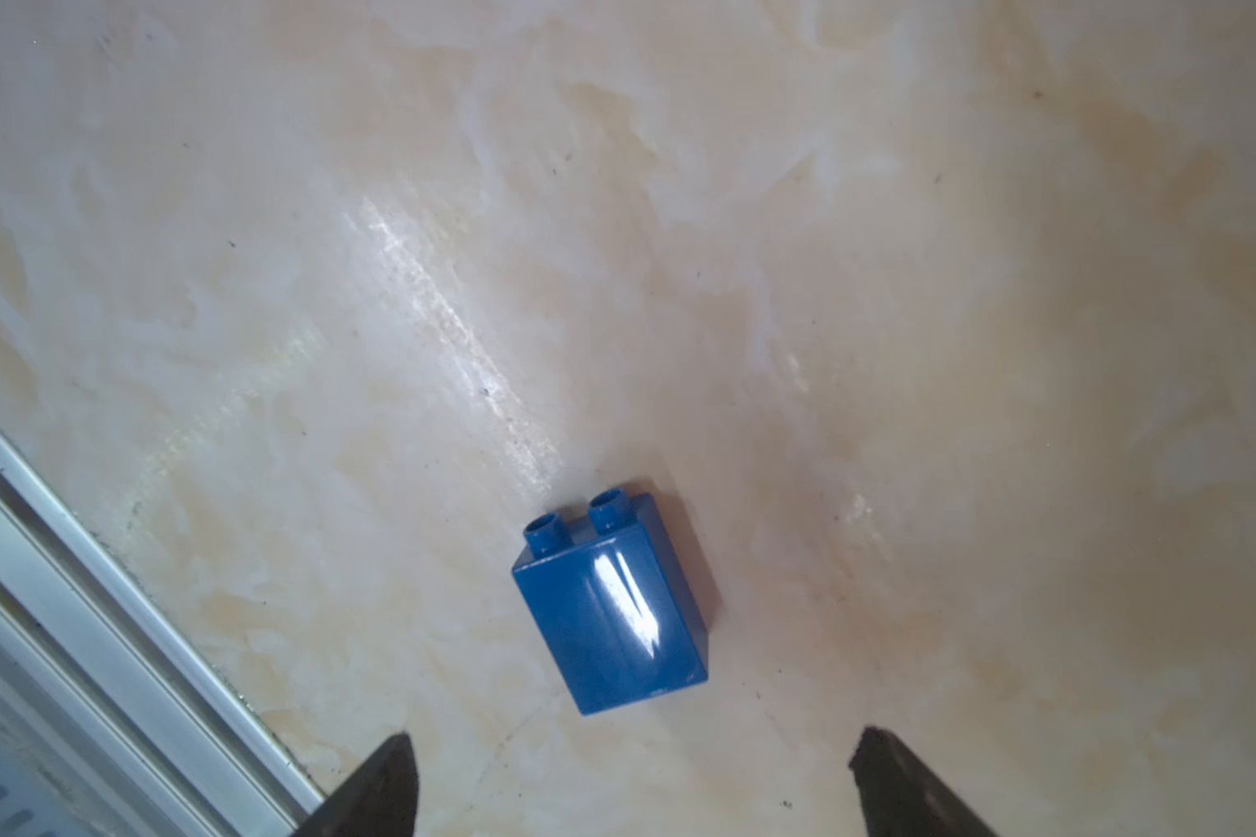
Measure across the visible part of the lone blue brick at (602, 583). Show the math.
Actual size ≈ 4.0 cm
Opposite edges: (576, 521), (649, 696)
Apparent size = sqrt((649 - 576)^2 + (696 - 521)^2) = 190 px
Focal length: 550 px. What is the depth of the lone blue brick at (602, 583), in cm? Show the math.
Depth = focal length * actual size / apparent size = 550 * 4.0 / 190 = 11.6 cm
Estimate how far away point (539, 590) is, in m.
0.119
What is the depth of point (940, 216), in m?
0.102
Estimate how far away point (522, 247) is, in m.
0.113
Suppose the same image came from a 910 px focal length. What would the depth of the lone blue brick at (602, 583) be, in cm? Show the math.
Depth = focal length * actual size / apparent size = 910 * 4.0 / 190 = 19.2 cm
